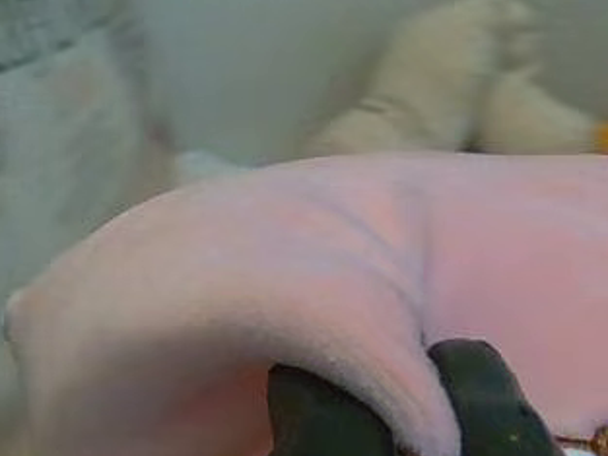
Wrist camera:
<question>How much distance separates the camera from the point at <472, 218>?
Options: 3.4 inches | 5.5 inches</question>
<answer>5.5 inches</answer>
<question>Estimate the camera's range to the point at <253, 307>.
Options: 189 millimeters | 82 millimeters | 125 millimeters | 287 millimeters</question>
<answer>82 millimeters</answer>
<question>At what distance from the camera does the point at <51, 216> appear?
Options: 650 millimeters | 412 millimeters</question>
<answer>650 millimeters</answer>
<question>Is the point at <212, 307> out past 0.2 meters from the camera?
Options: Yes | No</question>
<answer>No</answer>
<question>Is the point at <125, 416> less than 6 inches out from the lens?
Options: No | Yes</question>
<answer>Yes</answer>
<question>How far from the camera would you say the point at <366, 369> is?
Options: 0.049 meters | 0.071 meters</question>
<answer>0.071 meters</answer>
